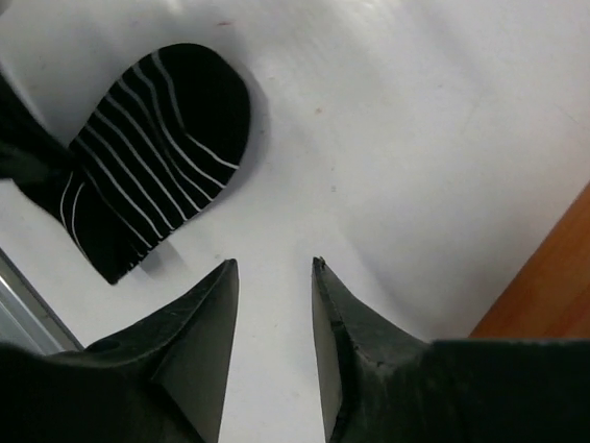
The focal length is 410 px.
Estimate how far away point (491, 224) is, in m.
0.196
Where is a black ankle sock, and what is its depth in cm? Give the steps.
Position in the image: (157, 150)
Edges: (99, 104), (202, 207)
Size in the image = √((202 − 99)² + (207 − 104)²) = 146 px
Real size ≈ 8.1 cm
Depth = focal length × real size / size in the image = 410 × 8.1 / 146 = 22.7 cm
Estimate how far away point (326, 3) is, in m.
0.186
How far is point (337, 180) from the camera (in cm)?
20.9
